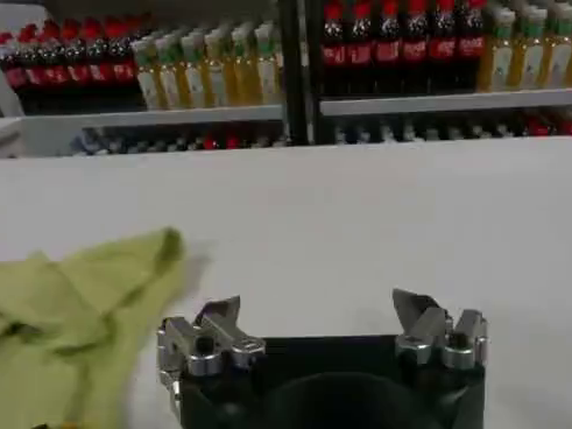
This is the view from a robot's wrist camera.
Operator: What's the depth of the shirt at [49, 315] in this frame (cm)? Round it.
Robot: 34
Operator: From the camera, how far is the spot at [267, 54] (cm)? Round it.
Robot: 107
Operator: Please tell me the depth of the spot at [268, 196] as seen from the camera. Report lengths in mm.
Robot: 504
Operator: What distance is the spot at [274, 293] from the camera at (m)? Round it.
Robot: 0.35
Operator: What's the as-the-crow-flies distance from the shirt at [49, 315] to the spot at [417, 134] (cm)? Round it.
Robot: 113
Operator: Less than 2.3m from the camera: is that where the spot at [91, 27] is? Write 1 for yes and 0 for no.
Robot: 1
